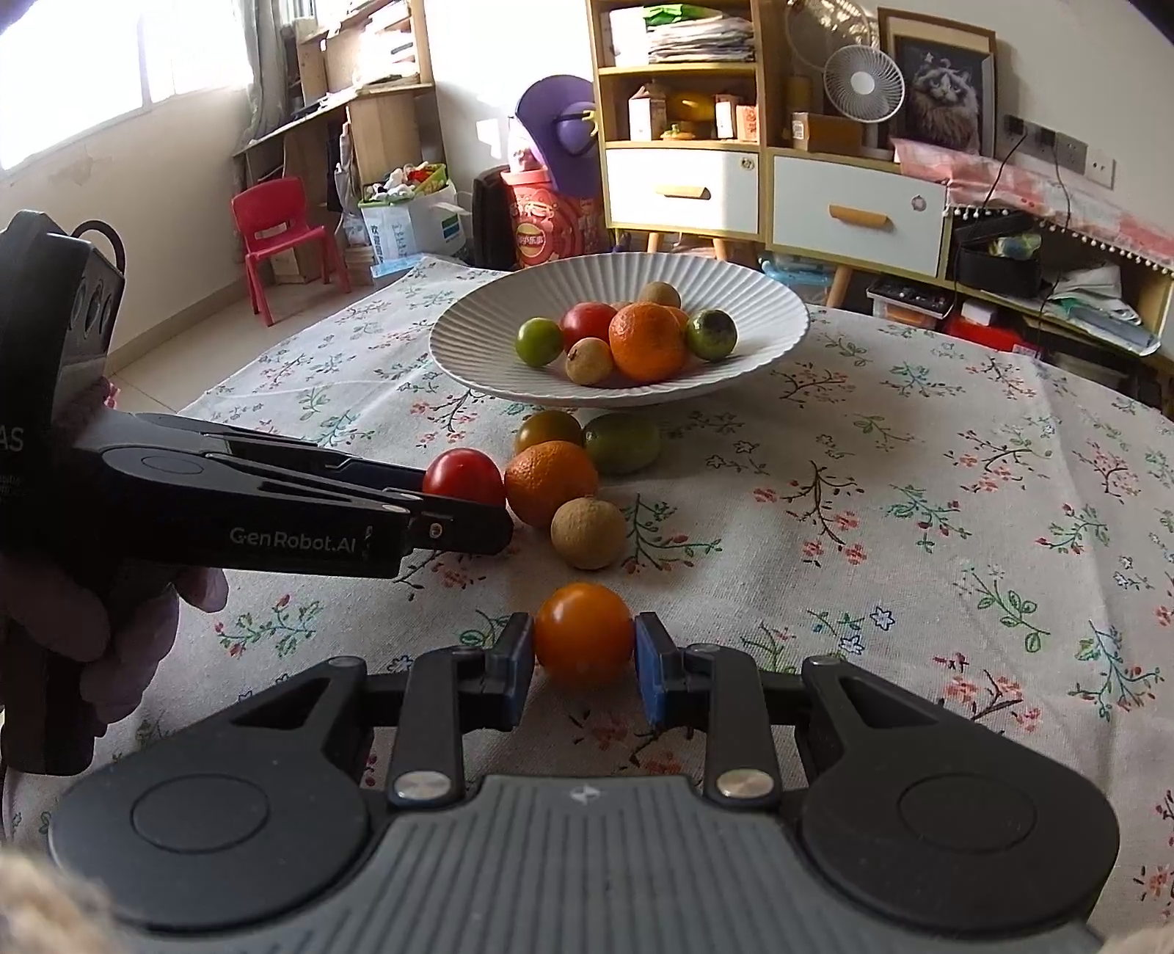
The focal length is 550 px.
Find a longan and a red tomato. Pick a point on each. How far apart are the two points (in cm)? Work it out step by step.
Longan: at (587, 532), depth ≈ 18.9 cm
Red tomato: at (464, 477), depth ≈ 19.9 cm
Offset in the image plane ≈ 4.9 cm
Depth offset = 19.9 - 18.9 = 1.0 cm
Total distance = √(offset in the image plane² + depth offset²) = √(4.9² + 1.0²) = 5.0 cm
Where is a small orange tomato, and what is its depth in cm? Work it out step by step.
Pixel: (583, 631)
Opposite edges: (584, 583), (584, 689)
Apparent span = 689 - 583 = 106 px
True span ≈ 2.8 cm
Depth = focal length × true span / apparent span = 550 × 2.8 / 106 = 14.5 cm
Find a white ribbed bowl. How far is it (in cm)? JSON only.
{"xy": [477, 330], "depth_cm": 30.9}
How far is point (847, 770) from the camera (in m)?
0.05
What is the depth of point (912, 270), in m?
0.88
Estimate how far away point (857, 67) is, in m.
0.75
